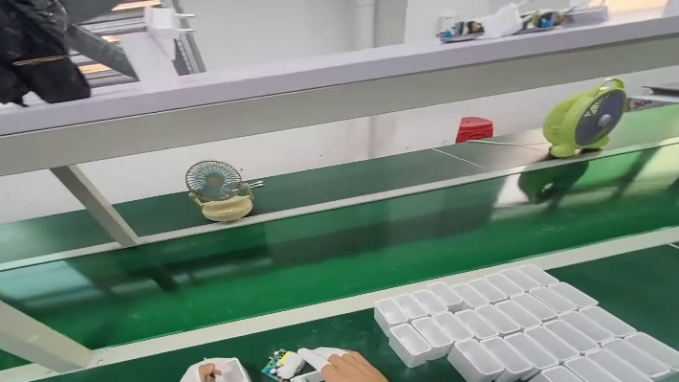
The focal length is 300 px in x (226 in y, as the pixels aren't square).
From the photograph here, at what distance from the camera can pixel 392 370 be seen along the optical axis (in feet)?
1.25

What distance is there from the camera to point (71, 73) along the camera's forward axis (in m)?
0.30

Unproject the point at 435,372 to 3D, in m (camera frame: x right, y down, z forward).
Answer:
(0.140, 0.337, 0.378)

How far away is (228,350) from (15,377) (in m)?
0.35

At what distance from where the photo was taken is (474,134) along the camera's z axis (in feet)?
8.41

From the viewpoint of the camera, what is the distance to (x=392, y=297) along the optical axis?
18.38 inches

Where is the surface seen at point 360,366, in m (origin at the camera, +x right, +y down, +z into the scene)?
(0.031, 0.296, 0.333)

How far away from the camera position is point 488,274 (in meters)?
0.52

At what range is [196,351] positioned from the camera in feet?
1.35

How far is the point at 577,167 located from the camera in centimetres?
129.1

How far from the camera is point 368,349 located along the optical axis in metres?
0.41

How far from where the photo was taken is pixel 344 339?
0.43 metres

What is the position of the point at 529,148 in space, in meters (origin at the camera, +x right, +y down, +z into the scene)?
(0.790, -0.206, 1.483)

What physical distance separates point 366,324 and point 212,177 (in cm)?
64.5
